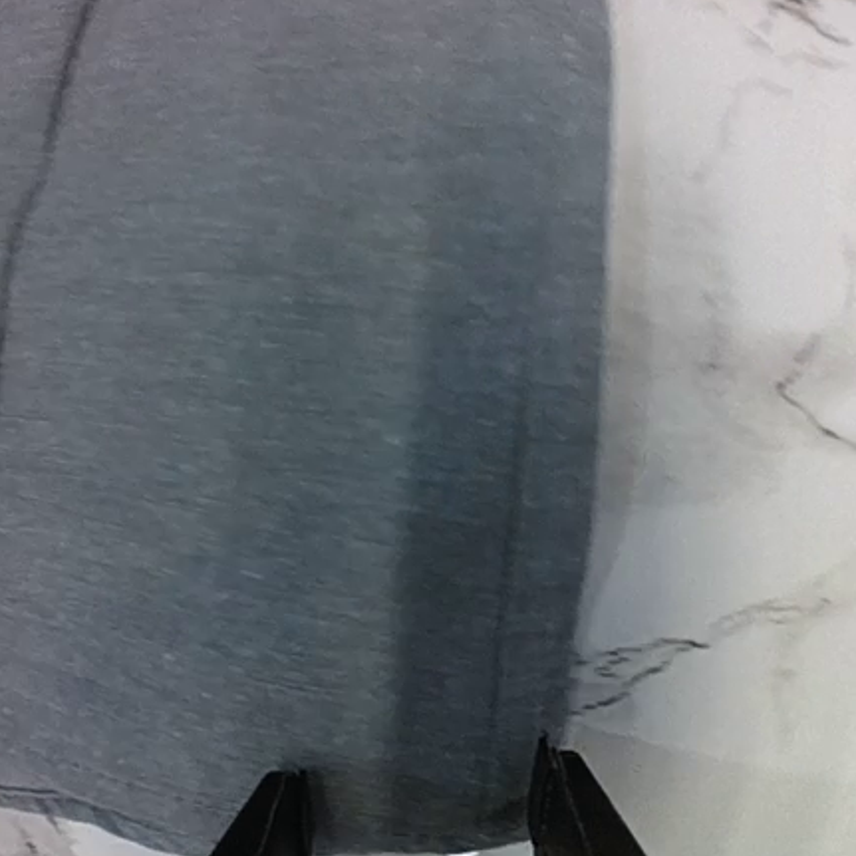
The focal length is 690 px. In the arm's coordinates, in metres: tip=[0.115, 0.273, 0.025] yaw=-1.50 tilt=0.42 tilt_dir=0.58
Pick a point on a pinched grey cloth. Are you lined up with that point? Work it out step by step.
Pinched grey cloth: at (187, 286)
Where the gripper would land: (414, 766)
Gap right in the image ≈ -0.036 m
Gap up in the image ≈ 0.077 m
Image right, in the arm's axes = (cos(yaw), sin(yaw)) = (cos(-1.50), sin(-1.50)) = (0.071, -0.997)
Image up, in the arm's axes = (-sin(yaw), cos(yaw)) = (0.997, 0.071)
Move = gap right × image right + gap up × image up = -0.036 × (0.071, -0.997) + 0.077 × (0.997, 0.071) = (0.074, 0.041) m
New position = tip + move = (0.115, 0.273) + (0.074, 0.041) = (0.189, 0.314) m
Distance to move = √(0.074² + 0.041²) = 0.085 m
Lined up (within 0.02 m)? 0.085 ≥ 0.02, so no
